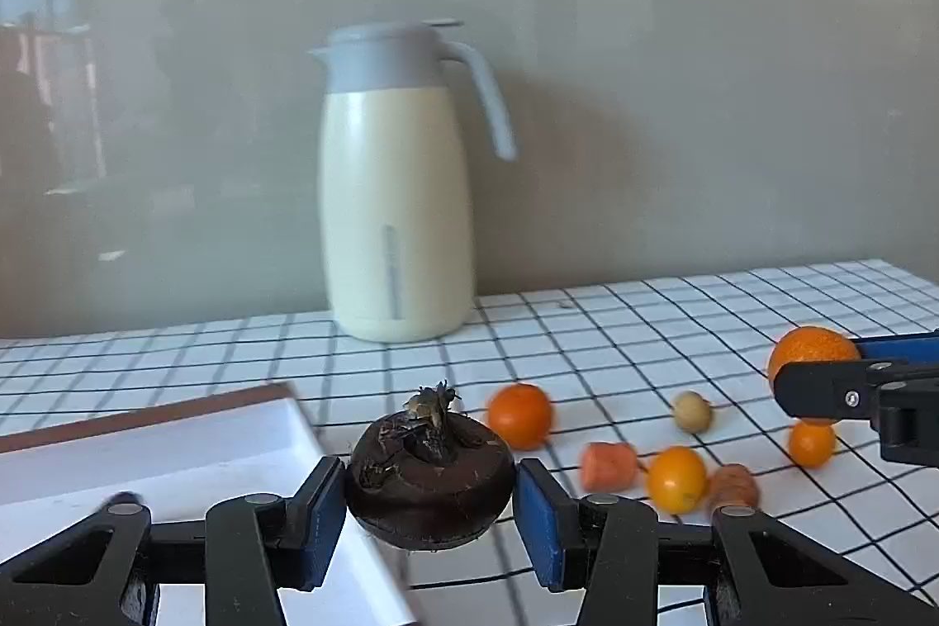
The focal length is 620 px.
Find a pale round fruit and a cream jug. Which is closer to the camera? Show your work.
Pale round fruit: at (693, 412), depth ≈ 36.3 cm
Cream jug: at (400, 192), depth ≈ 50.0 cm
Compare the depths: 36.3 < 50.0
Closer: pale round fruit
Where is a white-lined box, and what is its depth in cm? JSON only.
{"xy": [19, 489], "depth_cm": 31.6}
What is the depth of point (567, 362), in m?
0.488
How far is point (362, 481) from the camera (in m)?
0.142
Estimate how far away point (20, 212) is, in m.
0.595
